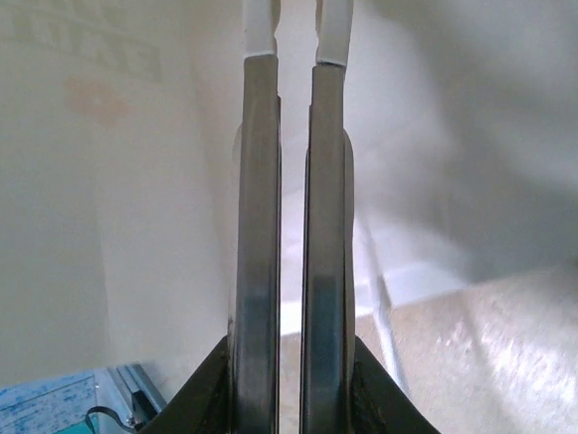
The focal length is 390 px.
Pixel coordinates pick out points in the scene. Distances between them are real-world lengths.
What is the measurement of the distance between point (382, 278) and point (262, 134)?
9.6 cm

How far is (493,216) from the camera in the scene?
0.117 m

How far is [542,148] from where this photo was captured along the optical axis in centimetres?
10.5

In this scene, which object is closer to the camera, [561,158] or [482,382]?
[561,158]

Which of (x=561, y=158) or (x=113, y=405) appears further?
(x=113, y=405)

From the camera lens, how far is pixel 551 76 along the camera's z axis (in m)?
0.102

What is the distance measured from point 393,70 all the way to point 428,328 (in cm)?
9.3

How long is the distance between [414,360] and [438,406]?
0.69 inches

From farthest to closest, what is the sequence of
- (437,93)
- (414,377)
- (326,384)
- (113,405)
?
1. (113,405)
2. (414,377)
3. (437,93)
4. (326,384)

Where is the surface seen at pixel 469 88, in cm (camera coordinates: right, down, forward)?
(5.4, -3.9, 11.8)

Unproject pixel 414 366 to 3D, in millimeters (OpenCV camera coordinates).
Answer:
(47, 57, 146)

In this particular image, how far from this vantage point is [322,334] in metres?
0.069

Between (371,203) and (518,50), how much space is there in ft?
0.223

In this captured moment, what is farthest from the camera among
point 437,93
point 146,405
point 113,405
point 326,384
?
point 113,405

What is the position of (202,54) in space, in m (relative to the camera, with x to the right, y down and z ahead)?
(-0.051, -0.096, 0.230)

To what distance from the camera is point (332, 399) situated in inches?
2.53

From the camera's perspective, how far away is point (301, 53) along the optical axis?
170 millimetres

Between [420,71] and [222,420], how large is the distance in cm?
11.8

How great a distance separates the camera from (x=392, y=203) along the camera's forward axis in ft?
0.475

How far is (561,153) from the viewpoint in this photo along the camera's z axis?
102 millimetres

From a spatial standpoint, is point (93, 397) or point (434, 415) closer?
point (434, 415)

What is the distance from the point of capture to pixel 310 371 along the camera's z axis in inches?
2.73

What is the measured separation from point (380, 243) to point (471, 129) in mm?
53
